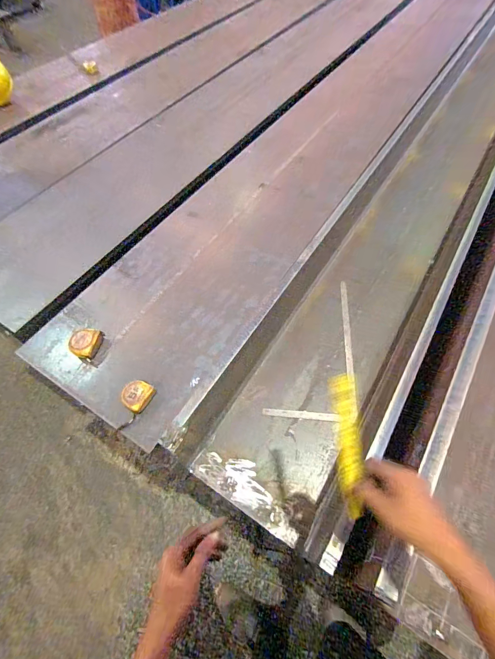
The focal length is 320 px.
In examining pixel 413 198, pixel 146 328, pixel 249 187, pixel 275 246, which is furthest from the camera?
pixel 413 198

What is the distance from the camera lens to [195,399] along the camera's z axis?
68.3 cm

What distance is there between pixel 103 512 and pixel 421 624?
1.161 metres

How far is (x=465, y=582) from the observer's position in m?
0.339

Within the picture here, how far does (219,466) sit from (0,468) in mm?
1130

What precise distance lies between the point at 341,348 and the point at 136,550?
1.086 m

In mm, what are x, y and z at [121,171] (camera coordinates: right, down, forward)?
(-599, -746, 1498)

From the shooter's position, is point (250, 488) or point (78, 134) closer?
point (250, 488)

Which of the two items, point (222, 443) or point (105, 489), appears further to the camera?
point (105, 489)

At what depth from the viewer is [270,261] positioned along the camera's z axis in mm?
980

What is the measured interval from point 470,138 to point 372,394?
1450mm

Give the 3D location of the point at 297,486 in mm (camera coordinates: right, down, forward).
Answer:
(121, 387, 765)

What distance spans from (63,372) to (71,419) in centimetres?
80.6

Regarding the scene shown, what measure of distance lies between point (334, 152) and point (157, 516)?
1.614 meters

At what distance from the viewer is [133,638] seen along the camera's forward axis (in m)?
1.041

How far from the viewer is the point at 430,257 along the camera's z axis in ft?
3.710

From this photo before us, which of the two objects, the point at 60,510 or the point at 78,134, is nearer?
the point at 60,510

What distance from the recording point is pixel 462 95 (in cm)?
166.7

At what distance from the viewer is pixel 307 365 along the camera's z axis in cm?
94.1

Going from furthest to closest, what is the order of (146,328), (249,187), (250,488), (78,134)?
(78,134)
(249,187)
(146,328)
(250,488)

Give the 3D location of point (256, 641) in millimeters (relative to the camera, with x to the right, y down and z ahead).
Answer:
(28, 1009, 990)

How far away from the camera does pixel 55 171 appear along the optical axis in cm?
135.7

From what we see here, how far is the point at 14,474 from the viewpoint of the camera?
1316 mm
